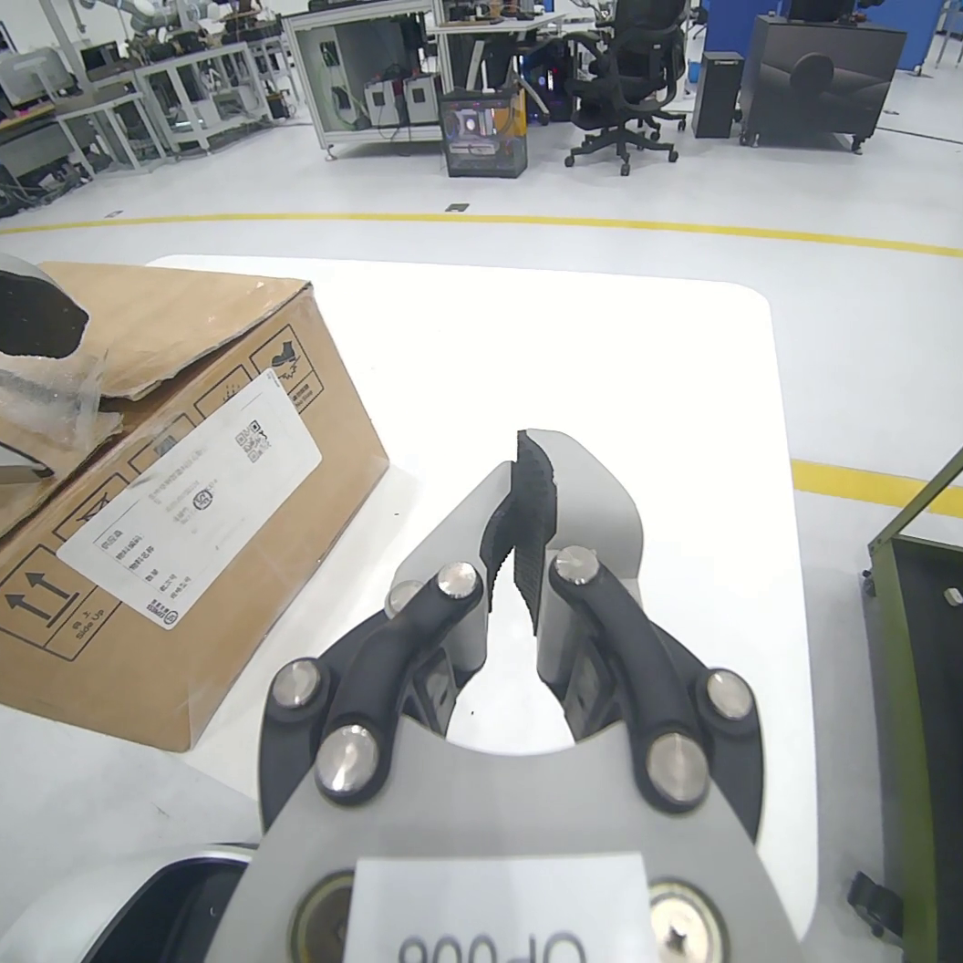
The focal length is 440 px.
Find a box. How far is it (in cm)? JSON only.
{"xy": [165, 512], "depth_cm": 21.0}
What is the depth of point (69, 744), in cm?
81.4
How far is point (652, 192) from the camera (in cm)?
235.6
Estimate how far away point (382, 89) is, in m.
2.898
